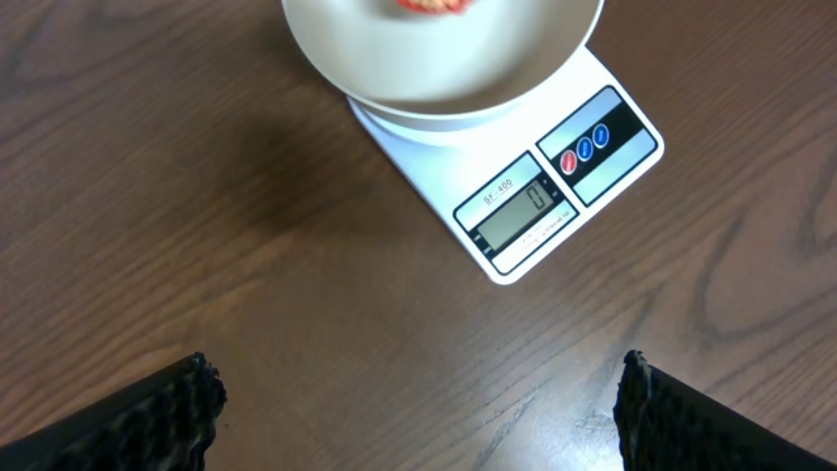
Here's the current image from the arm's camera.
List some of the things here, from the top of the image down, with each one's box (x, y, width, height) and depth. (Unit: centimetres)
1. white bowl: [282, 0, 321, 131]; 27.6 cm
2. white digital kitchen scale: [349, 47, 315, 237]; 28.6 cm

